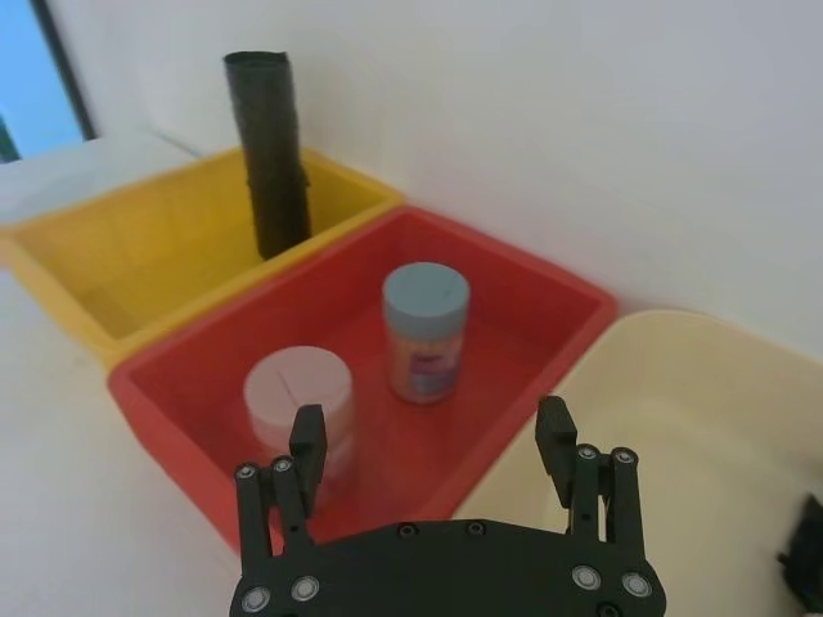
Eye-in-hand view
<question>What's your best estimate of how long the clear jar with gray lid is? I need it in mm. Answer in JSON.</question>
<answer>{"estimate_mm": 89}</answer>
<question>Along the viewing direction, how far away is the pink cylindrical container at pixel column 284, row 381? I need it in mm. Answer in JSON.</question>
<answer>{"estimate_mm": 236}</answer>
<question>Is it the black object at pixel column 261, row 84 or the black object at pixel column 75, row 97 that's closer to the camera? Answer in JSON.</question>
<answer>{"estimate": "black object at pixel column 261, row 84"}</answer>
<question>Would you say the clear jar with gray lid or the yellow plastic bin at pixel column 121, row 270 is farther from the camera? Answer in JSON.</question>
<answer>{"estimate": "yellow plastic bin"}</answer>
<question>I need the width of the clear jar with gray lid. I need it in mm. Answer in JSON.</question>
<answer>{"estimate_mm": 42}</answer>
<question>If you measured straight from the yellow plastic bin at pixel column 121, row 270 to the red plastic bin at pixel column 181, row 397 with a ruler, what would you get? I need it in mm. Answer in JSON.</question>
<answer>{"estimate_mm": 184}</answer>
